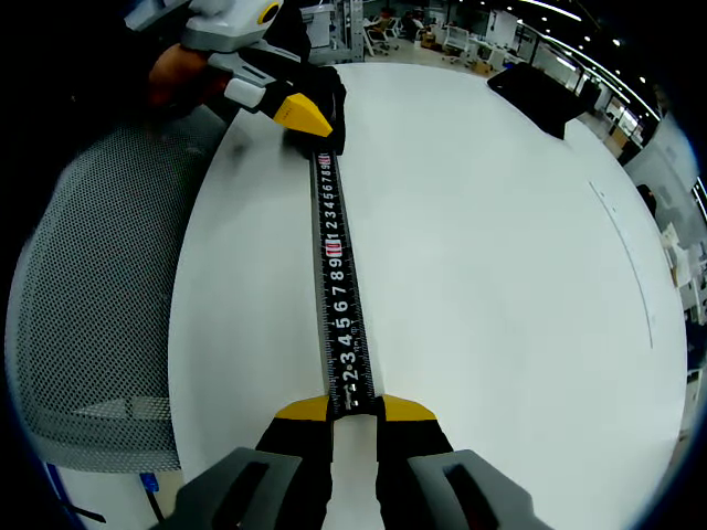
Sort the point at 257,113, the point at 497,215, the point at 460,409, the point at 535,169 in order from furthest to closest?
1. the point at 257,113
2. the point at 535,169
3. the point at 497,215
4. the point at 460,409

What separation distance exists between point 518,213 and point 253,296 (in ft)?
0.787

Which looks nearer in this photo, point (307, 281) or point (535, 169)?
point (307, 281)

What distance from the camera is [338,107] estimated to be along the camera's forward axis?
177 millimetres

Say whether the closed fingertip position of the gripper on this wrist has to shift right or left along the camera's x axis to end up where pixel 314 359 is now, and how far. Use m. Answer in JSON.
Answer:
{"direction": "left", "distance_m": 0.029}

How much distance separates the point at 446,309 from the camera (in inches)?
5.75

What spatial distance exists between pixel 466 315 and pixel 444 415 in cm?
6.8

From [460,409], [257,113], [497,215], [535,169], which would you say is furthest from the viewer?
[257,113]

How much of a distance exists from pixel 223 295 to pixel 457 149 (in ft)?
0.875

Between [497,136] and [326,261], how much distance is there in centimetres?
28.9

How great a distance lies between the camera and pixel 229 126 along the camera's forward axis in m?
0.265

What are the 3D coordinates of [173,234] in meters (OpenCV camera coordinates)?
(-0.185, -0.046, 0.183)

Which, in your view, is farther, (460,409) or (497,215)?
(497,215)

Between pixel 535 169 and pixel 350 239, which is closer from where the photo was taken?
pixel 350 239

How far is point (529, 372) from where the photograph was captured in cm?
12.6

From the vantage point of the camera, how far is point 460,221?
0.566 feet

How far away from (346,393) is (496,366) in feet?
0.337

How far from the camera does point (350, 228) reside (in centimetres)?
17.1

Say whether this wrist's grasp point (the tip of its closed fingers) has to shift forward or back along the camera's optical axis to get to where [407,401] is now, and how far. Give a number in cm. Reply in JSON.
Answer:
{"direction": "back", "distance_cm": 3.0}

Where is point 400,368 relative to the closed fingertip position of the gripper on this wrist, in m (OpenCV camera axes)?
(0.023, -0.008, 0.008)

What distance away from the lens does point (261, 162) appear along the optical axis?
211 mm

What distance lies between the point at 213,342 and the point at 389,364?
121 mm

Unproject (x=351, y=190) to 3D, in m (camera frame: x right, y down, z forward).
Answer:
(-0.003, -0.075, 0.187)

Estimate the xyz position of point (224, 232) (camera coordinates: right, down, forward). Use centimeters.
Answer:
(-11.2, -4.1, 17.6)

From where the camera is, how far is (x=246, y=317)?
147 mm

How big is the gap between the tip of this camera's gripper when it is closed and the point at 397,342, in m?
0.034

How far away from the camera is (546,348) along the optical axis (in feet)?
0.430
